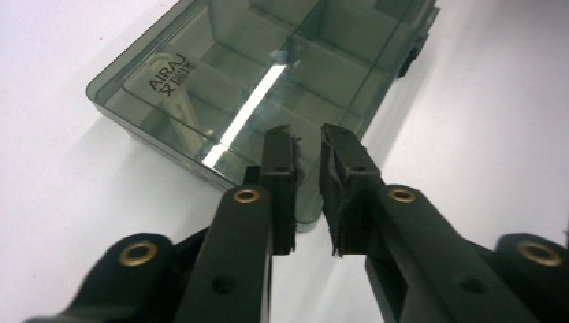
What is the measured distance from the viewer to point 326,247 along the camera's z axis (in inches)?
6.75

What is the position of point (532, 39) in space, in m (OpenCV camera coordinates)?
(0.216, -0.106, 0.256)

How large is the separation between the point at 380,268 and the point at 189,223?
0.400 ft

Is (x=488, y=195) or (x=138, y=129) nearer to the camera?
(x=138, y=129)

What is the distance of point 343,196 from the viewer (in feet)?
0.275

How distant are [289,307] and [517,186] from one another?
0.557 ft

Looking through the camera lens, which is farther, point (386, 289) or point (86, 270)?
point (86, 270)

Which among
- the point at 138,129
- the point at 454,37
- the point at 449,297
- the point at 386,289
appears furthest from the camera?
the point at 454,37

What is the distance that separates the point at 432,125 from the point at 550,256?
0.165m

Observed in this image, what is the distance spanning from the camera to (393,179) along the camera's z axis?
191 millimetres

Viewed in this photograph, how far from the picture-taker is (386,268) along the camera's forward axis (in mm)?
78

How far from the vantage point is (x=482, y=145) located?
20.7cm

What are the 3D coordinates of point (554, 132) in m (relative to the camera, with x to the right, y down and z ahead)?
(0.199, -0.022, 0.217)

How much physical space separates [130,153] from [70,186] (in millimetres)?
37

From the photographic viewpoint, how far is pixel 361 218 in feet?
0.278

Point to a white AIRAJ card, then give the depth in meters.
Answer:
[166, 77], 0.156 meters

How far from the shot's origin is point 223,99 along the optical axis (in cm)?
15.6

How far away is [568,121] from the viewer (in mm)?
221

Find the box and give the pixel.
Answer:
(270, 74)
